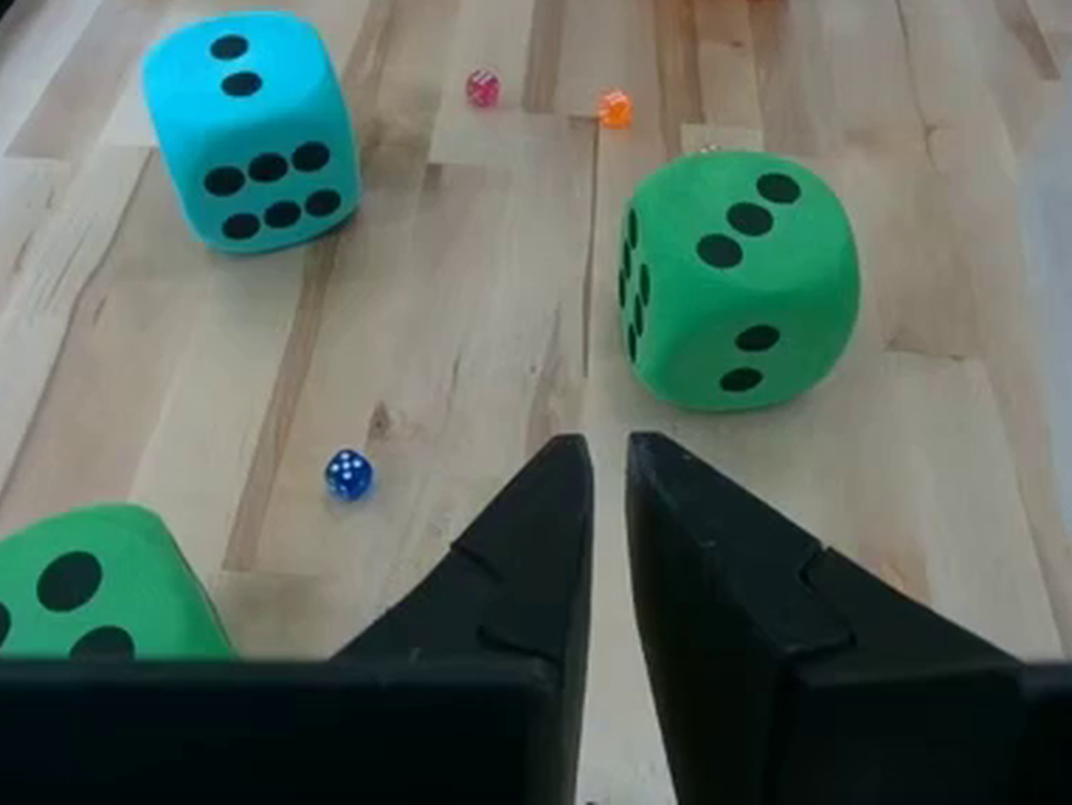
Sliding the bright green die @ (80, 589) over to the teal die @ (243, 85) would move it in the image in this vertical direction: up.
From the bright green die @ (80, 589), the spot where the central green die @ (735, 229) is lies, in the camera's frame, 20.0 centimeters to the right, 10.6 centimeters up and 8.9 centimeters forward.
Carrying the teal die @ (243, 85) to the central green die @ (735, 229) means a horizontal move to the right in the frame.
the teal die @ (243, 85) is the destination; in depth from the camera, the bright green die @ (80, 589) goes farther
